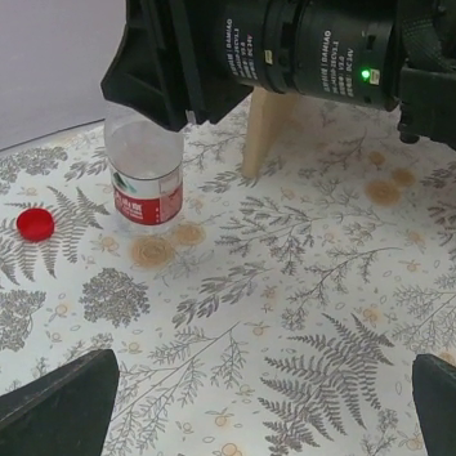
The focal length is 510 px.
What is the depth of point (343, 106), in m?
0.64
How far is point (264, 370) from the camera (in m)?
0.43
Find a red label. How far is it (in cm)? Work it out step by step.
Position in the image: (147, 211)
Opposite edges: (116, 207), (182, 203)
Apparent size = √((182 - 116)² + (207 - 203)²) = 66 px
True size ≈ 5.8 cm
Distance from the camera = focal length · true size / apparent size = 510 · 5.8 / 66 = 44.8 cm
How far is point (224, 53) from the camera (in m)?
0.27
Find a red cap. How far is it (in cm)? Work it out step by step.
Position in the image: (36, 224)
Opposite edges: (17, 224), (54, 224)
Apparent size = 54 - 17 = 37 px
True size ≈ 3.2 cm
Distance from the camera = focal length · true size / apparent size = 510 · 3.2 / 37 = 44.1 cm
